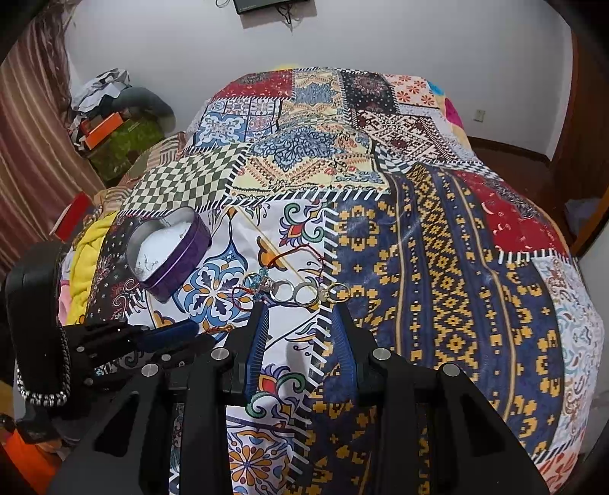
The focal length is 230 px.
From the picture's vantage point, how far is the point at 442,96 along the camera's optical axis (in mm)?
485

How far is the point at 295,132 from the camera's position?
31.9cm

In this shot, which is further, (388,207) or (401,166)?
(401,166)

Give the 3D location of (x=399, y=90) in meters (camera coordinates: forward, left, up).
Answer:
(0.491, -0.281, 0.447)

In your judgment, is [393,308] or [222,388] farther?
[393,308]

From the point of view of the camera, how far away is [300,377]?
0.499 ft

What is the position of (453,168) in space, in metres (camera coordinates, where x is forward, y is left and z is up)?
(0.327, -0.275, 0.147)

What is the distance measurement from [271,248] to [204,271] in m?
0.070

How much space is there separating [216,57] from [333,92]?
105.4 cm

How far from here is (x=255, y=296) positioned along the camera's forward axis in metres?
0.198

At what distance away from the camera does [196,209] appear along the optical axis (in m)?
0.277

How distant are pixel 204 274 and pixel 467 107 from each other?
171.9cm

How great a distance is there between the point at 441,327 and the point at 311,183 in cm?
17.8

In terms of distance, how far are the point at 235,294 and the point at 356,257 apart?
0.360 feet

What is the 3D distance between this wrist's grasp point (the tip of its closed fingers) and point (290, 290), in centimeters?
6.9

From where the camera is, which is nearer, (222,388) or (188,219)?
(222,388)

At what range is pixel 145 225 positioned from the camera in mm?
243

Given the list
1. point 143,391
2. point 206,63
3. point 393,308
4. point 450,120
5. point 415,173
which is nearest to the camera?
point 143,391

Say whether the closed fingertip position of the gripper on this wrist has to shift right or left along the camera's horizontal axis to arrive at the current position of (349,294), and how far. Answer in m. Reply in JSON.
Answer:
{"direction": "right", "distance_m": 0.041}

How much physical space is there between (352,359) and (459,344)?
72 millimetres

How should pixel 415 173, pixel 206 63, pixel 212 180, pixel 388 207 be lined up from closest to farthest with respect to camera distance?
pixel 388 207 < pixel 415 173 < pixel 212 180 < pixel 206 63

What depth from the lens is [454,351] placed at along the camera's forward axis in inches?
3.82

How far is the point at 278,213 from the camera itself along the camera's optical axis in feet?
0.731

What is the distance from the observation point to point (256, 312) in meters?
0.106

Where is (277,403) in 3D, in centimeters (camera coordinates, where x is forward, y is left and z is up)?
(14.1, 1.4, -10.7)

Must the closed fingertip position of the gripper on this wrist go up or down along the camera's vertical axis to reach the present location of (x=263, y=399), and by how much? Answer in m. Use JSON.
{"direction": "down", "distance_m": 0.069}

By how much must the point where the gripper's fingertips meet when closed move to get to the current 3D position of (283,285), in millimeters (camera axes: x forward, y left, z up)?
(72, 13, 8)
